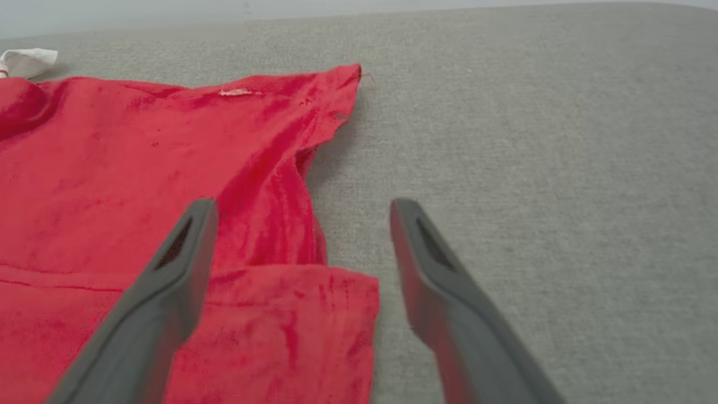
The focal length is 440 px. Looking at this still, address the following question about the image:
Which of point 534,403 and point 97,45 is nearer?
point 534,403

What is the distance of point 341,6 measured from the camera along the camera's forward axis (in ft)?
1.727

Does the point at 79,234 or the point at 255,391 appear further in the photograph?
the point at 79,234

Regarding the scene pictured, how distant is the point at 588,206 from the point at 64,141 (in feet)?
0.925

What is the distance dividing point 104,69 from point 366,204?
246 millimetres

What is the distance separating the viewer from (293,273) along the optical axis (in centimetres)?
17.0

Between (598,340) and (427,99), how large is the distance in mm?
158

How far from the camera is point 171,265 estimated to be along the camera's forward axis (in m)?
0.081

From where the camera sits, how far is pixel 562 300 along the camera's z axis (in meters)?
0.182

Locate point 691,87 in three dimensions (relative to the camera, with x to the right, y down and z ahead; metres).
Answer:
(0.199, -0.069, 0.283)

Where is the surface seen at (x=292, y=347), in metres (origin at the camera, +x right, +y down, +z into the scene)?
(-0.024, 0.053, 0.159)

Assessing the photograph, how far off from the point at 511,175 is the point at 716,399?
113mm

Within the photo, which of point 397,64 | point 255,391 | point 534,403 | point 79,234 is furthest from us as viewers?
point 397,64

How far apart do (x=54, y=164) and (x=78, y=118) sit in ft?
0.126

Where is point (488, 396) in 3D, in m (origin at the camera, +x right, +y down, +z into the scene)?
(0.019, 0.029, 0.070)

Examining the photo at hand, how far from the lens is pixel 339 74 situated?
0.259 meters

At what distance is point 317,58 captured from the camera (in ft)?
1.025

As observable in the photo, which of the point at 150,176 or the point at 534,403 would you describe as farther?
the point at 150,176

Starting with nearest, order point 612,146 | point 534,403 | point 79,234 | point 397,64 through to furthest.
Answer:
point 534,403, point 79,234, point 612,146, point 397,64

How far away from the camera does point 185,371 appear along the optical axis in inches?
6.00

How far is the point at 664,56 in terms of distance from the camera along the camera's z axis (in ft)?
1.017

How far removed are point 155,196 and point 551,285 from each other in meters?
0.183

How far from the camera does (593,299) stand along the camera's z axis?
0.600 feet
